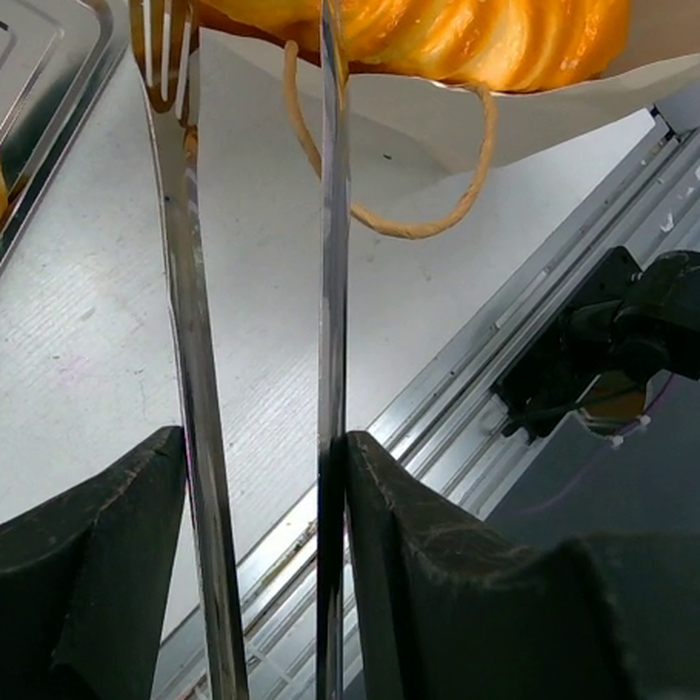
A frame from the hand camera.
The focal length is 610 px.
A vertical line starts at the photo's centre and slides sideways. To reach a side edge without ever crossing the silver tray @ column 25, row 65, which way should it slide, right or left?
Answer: right
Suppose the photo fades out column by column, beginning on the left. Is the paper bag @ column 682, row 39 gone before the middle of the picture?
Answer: no
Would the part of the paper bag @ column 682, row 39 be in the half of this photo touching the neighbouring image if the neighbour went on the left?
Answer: no
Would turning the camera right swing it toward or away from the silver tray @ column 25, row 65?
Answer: away from
